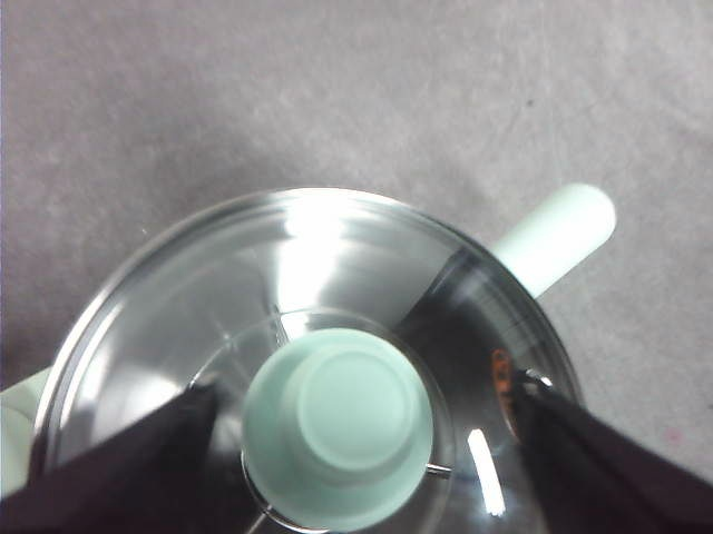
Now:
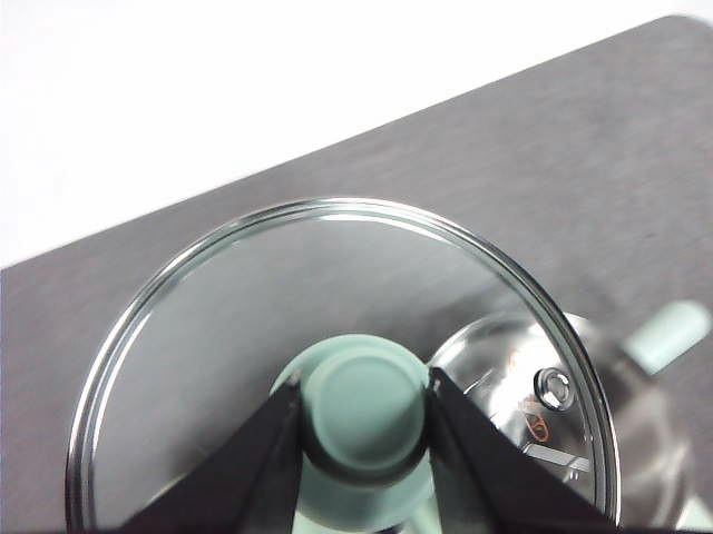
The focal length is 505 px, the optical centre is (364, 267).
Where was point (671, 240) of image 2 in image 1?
[556, 110]
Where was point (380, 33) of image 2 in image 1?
out of view
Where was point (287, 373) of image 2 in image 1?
moved
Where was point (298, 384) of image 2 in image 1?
on the gripper
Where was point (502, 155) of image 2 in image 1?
out of view
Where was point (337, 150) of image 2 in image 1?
out of view
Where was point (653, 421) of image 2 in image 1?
hidden
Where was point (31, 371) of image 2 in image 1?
out of view
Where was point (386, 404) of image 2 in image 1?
moved
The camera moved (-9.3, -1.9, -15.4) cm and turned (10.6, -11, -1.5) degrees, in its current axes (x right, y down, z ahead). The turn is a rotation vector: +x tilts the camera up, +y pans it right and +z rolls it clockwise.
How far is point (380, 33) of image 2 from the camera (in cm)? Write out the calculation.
In image 1: out of view, so can't triangulate
Depth ≈ 54.2 cm
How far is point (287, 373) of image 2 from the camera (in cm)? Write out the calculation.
In image 1: it moved, so can't triangulate
Depth ≈ 12.7 cm
